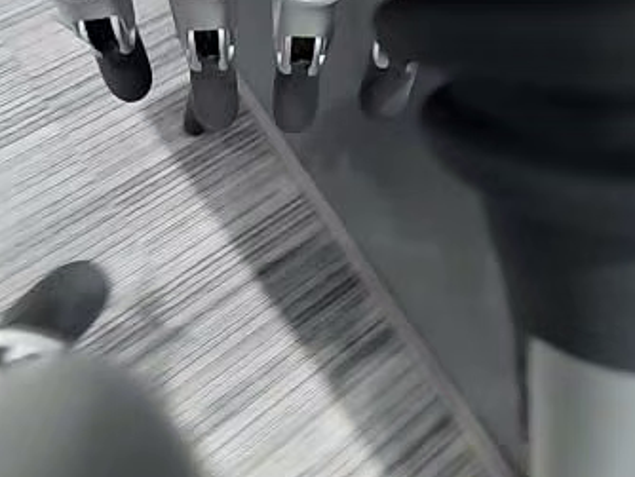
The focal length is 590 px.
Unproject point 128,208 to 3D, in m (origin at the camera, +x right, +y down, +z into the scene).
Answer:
(-0.196, -0.030, 0.585)

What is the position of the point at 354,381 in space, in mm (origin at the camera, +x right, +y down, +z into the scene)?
(35, 151, 634)

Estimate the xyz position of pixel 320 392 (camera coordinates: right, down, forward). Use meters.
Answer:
(-0.001, 0.160, 0.619)

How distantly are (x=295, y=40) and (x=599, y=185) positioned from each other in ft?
0.350

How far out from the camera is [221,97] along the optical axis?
180 millimetres

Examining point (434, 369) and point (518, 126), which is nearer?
point (518, 126)

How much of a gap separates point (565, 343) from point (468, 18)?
3.8 centimetres

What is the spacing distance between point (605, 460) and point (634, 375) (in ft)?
0.050

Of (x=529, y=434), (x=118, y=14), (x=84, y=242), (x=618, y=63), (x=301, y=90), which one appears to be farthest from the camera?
(x=84, y=242)

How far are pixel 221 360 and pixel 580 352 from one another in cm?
54.9

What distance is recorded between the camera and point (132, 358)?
0.564 meters

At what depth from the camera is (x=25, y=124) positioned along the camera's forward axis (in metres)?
0.566

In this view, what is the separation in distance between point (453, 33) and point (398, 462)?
2.062ft

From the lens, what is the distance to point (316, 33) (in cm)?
14.6

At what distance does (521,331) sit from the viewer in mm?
78

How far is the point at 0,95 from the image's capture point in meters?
0.563

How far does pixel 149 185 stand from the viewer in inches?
23.42

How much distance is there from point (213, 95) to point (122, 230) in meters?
0.436

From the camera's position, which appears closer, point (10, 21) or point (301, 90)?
point (301, 90)

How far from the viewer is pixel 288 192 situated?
0.643m

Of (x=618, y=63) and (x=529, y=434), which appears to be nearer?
(x=618, y=63)

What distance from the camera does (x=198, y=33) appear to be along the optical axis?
15.6cm

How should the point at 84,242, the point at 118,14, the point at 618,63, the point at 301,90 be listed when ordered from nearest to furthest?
the point at 618,63
the point at 118,14
the point at 301,90
the point at 84,242
